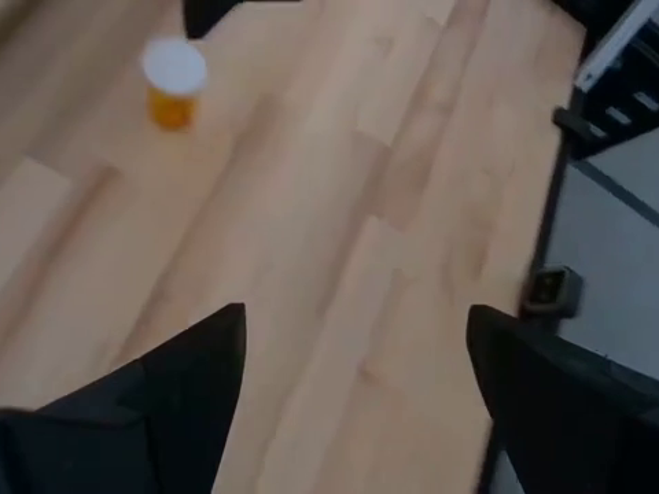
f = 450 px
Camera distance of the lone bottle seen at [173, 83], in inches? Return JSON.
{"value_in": 12.7}
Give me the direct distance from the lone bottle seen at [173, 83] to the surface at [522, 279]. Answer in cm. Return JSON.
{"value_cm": 39.5}
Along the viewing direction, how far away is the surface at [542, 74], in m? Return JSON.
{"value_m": 0.577}
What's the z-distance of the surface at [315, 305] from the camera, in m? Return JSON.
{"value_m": 0.393}
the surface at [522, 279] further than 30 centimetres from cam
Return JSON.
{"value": true}
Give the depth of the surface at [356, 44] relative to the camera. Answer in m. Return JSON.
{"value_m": 0.477}
